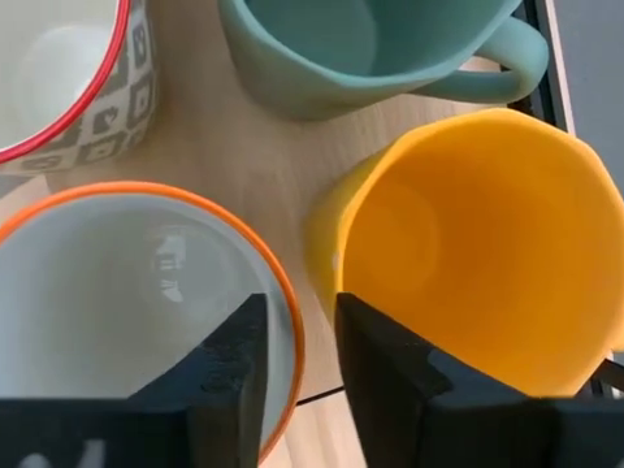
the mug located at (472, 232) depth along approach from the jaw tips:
7.4 cm.
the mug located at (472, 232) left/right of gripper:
Right.
